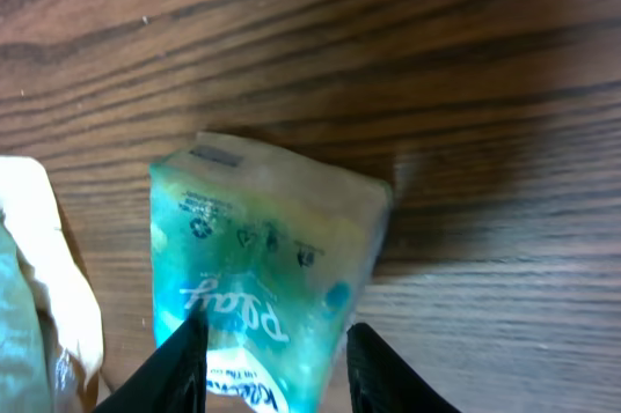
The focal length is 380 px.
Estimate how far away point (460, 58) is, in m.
0.073
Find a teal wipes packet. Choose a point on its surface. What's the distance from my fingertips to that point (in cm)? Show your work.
Where the fingertips would meet: pixel (286, 340), depth ≈ 9.5 cm
Teal wipes packet: pixel (269, 220), depth ≈ 7.8 cm
Forward = object depth - fingertip depth = 7.8 - 9.5 = -1.7 cm
Right of the fingertips ≈ -0.4 cm
Down from the fingertips ≈ -3.1 cm
Distance = sqrt(forward^2 + right^2 + down^2) = sqrt((-1.7)^2 + (-0.4)^2 + (-3.1)^2) = 3.6 cm
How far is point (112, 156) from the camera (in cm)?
11.8
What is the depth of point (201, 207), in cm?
8.1
